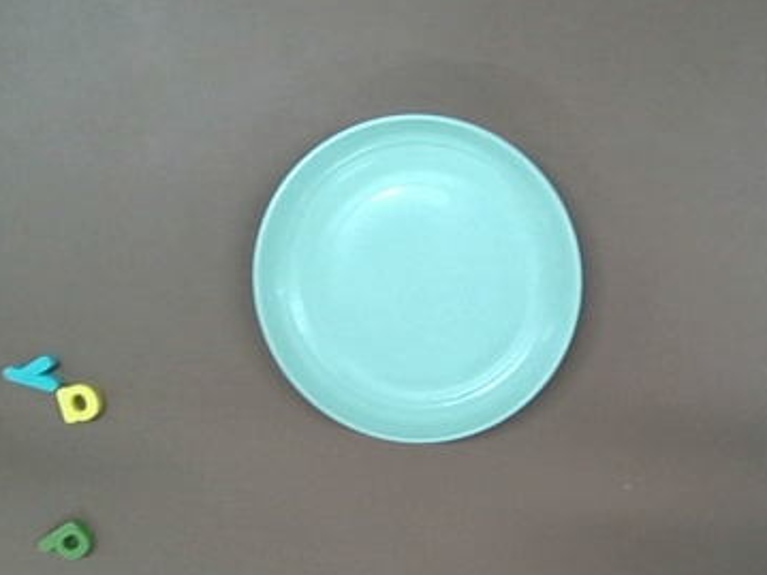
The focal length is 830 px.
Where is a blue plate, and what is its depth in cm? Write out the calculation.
Pixel: (419, 270)
Edge pixels: (255, 278), (580, 278)
Size in pixels = 580 - 255 = 325 px
Physical size ≈ 19.8 cm
Depth = focal length · physical size / size in pixels = 830 · 19.8 / 325 = 50.6 cm
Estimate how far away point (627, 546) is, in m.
0.566
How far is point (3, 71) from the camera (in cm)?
50.1
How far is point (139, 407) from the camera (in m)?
0.548
